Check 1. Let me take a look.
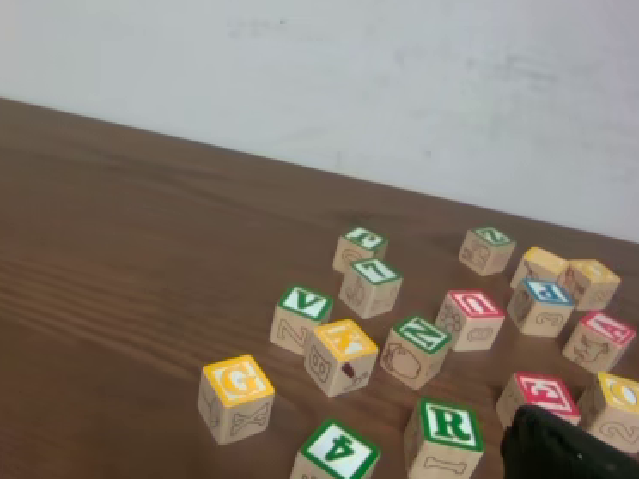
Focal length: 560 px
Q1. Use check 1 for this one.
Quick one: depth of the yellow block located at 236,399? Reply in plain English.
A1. The yellow block located at 236,399 is at a depth of 0.277 meters.

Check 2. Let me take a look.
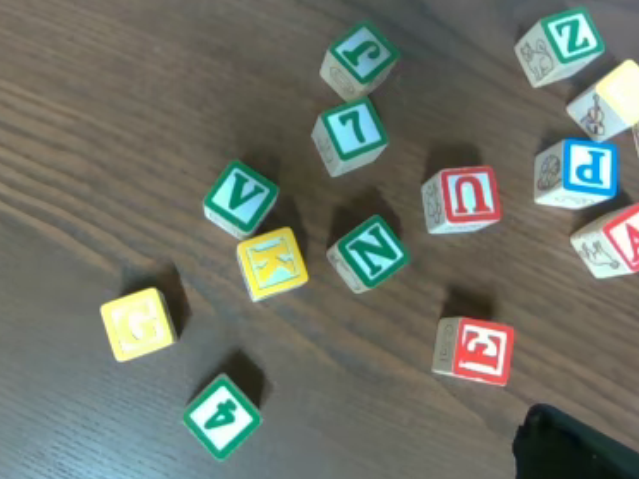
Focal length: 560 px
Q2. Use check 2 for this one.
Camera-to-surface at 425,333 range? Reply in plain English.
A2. The z-distance from the camera to the surface at 425,333 is 0.325 meters.

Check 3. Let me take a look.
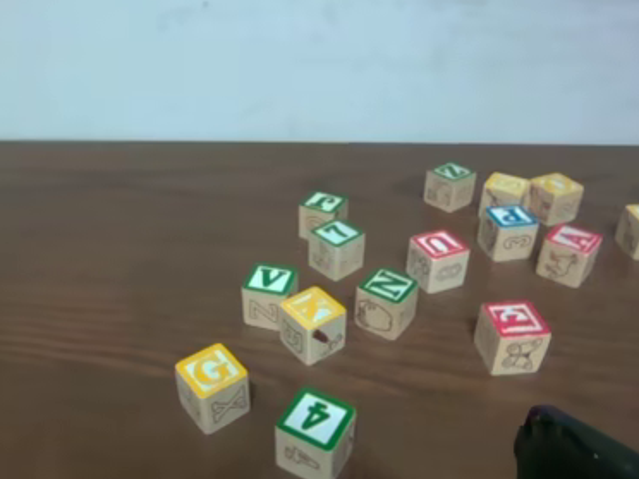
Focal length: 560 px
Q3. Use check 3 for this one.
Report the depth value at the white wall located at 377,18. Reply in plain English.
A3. From where the picture was taken, the white wall located at 377,18 is about 0.554 meters away.

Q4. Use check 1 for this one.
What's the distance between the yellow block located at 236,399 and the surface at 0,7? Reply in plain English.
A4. The vector from the yellow block located at 236,399 to the surface at 0,7 has a length of 0.569 meters.

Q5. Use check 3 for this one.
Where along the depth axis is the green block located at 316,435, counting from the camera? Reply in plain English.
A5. Seen from the camera, the green block located at 316,435 lies at a depth of 0.263 meters.

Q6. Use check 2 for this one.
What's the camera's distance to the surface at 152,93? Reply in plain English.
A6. Looking through the camera, the surface at 152,93 is about 0.324 meters away.

